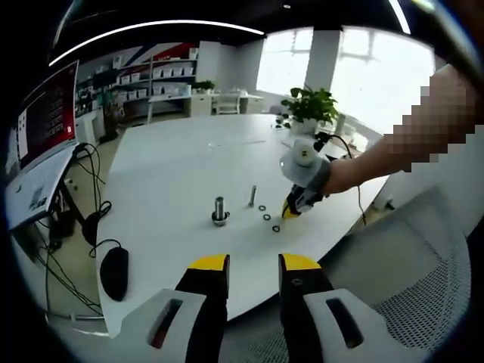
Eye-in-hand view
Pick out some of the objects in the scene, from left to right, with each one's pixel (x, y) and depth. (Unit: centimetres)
- white desk: [164, 97]; 263.7 cm
- white desk: [181, 191]; 42.0 cm
- green potted plant: [206, 86]; 325.3 cm
- silver metal bolt: [219, 213]; 34.0 cm
- white chair: [224, 103]; 329.3 cm
- green potted plant: [308, 107]; 97.1 cm

